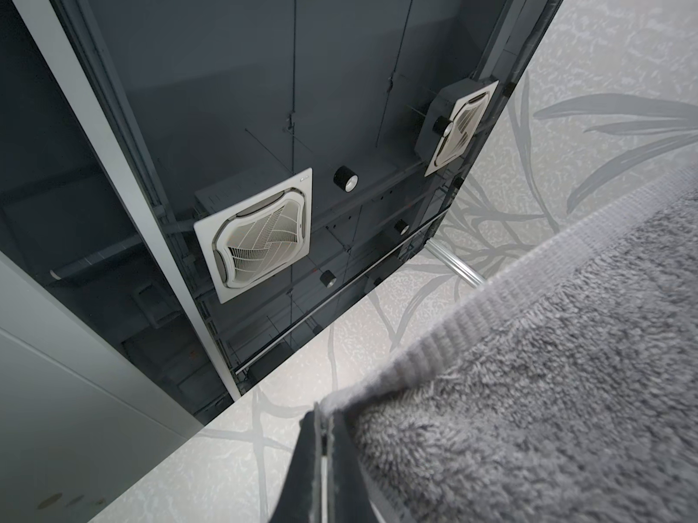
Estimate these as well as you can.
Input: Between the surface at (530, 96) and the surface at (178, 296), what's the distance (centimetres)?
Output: 200 cm.
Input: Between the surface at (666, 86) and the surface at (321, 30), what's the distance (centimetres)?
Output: 244 cm.
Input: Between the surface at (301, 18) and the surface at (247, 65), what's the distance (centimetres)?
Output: 54 cm.
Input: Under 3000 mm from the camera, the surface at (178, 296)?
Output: Yes.
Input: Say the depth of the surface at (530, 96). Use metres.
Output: 0.71 m.
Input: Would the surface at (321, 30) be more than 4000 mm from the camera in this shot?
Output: No.
